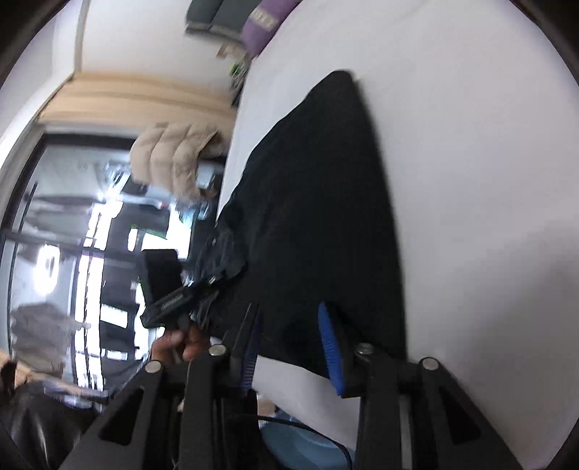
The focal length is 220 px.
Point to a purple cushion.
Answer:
(263, 25)

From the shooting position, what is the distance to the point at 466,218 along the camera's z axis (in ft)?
0.231

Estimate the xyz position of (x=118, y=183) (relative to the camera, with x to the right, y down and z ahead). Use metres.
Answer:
(-1.964, -0.767, 1.884)

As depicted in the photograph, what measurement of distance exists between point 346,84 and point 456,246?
14.6 centimetres

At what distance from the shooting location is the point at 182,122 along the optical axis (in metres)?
1.353

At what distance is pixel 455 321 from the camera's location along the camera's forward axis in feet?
0.227

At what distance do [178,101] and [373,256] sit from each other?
202.2 centimetres

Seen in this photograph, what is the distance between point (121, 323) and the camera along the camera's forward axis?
1.881 meters

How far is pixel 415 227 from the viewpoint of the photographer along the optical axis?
0.310 feet

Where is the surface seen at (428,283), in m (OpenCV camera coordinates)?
(0.061, 0.014, 0.085)

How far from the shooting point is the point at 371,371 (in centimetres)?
6.8

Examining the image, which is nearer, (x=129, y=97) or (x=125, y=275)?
(x=129, y=97)

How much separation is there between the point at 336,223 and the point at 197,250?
5.132 feet

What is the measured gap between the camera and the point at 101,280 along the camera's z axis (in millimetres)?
1810

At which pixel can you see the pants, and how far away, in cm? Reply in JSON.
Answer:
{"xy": [318, 202], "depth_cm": 15.0}

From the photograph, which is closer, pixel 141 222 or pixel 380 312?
pixel 380 312

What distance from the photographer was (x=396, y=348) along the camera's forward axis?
0.300 feet

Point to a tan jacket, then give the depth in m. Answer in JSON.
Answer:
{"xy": [173, 152], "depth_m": 1.168}
